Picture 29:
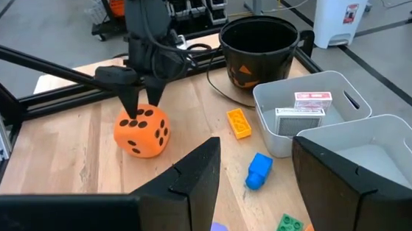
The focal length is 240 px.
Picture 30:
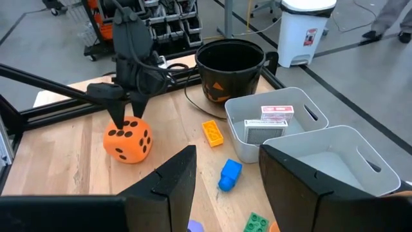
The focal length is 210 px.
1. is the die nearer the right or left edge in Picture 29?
left
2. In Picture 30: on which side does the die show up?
left
